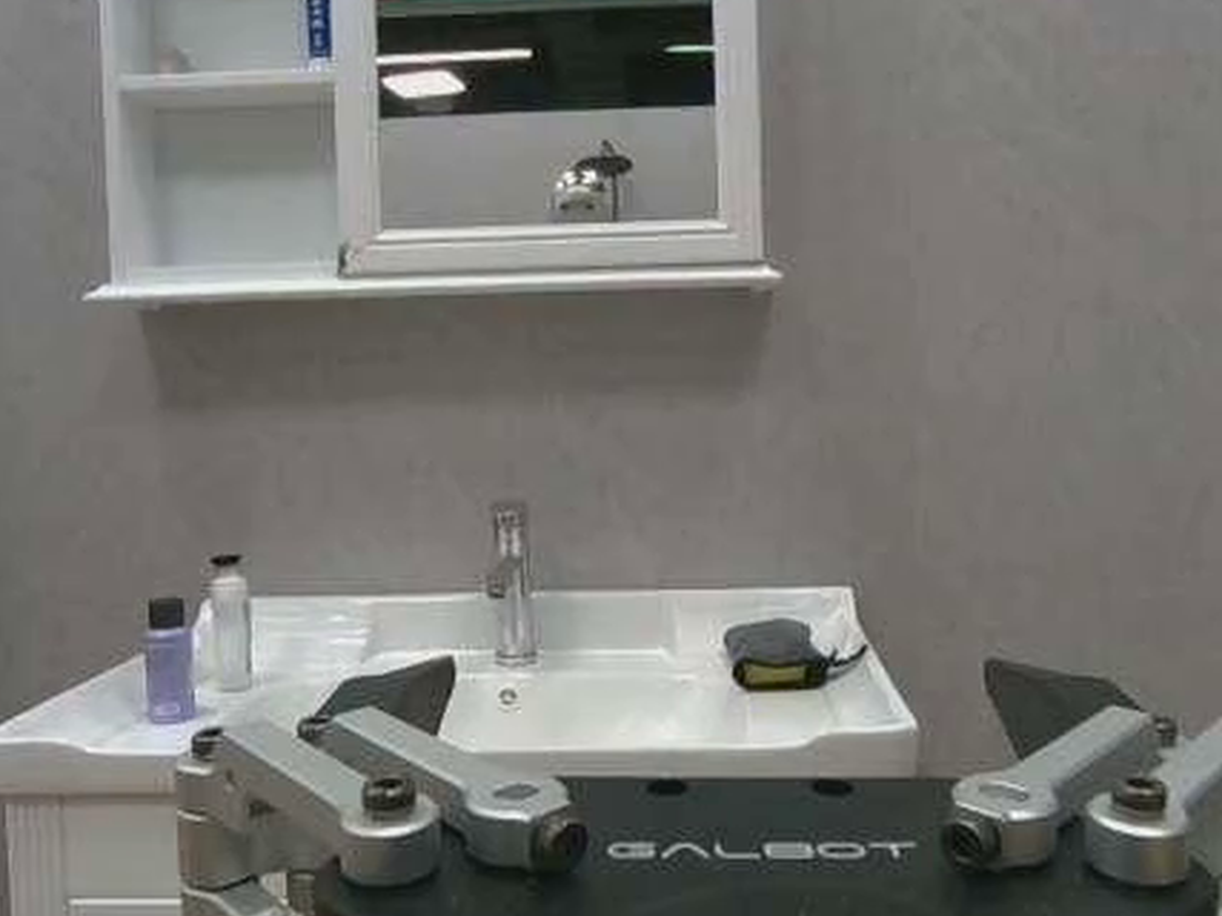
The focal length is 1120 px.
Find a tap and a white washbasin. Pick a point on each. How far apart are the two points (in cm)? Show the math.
Tap: at (505, 585), depth ≈ 123.9 cm
White washbasin: at (628, 694), depth ≈ 127.1 cm
Gap across the image ≈ 18.6 cm
Depth gap = 127.1 − 123.9 = 3.2 cm
Distance = √(gap across the image² + depth gap²) = √(18.6² + 3.2²) = 18.9 cm
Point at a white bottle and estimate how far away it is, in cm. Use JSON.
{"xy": [233, 616], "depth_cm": 122.0}
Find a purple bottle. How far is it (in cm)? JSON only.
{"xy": [170, 642], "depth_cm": 110.6}
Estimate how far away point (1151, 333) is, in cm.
136.2
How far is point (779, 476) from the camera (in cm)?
138.8
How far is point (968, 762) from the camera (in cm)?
140.1
